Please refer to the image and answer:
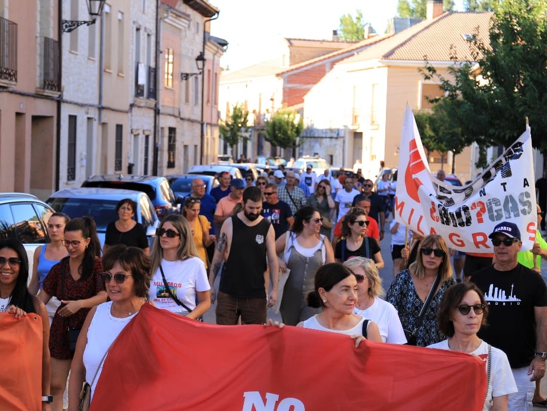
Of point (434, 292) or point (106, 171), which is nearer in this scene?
point (434, 292)

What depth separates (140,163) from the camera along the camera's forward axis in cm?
4005

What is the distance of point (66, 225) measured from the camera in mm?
7535

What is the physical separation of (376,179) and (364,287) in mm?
34657

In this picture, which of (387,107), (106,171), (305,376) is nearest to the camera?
(305,376)

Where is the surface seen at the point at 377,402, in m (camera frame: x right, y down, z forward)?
(0.48, 0.91, 4.97)

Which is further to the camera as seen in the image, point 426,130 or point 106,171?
point 426,130

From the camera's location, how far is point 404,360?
197 inches

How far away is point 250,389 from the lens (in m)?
5.07

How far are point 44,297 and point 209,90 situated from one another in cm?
5156

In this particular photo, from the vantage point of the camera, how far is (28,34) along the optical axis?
79.1 feet

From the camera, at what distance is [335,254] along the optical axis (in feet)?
33.9

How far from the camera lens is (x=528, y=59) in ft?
78.5

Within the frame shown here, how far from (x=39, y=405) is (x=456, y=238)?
223 inches

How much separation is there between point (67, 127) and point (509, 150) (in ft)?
65.3

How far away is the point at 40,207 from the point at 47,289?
3286 millimetres

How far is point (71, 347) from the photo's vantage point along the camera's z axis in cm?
736

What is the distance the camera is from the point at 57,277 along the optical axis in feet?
24.5

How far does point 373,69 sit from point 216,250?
62.8 m

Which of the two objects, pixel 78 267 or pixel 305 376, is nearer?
pixel 305 376

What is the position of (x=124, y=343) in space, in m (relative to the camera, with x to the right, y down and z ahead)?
(-0.73, 0.67, 5.21)

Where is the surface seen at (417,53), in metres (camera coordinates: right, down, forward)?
(9.16, -9.67, 69.09)

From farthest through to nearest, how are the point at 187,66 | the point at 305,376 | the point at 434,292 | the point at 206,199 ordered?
1. the point at 187,66
2. the point at 206,199
3. the point at 434,292
4. the point at 305,376
